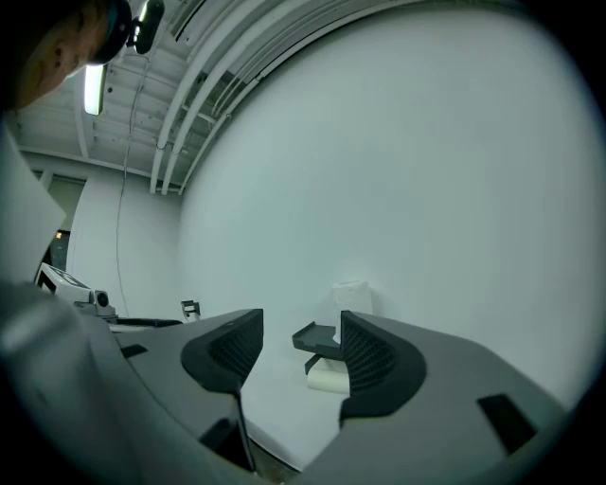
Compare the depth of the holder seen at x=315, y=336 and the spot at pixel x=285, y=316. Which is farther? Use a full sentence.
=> For the holder seen at x=315, y=336 versus the spot at pixel x=285, y=316, the deeper object is the spot at pixel x=285, y=316.
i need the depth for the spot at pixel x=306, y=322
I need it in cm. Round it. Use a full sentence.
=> The range from the camera to the spot at pixel x=306, y=322 is 35 cm.
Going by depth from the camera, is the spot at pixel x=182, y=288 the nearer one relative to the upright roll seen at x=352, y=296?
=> no
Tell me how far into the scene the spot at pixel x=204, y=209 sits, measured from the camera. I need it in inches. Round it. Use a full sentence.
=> The spot at pixel x=204, y=209 is at a depth of 39 in.
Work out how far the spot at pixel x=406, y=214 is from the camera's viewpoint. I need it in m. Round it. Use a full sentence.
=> The depth of the spot at pixel x=406, y=214 is 0.25 m.
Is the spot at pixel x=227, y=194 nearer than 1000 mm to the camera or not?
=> yes
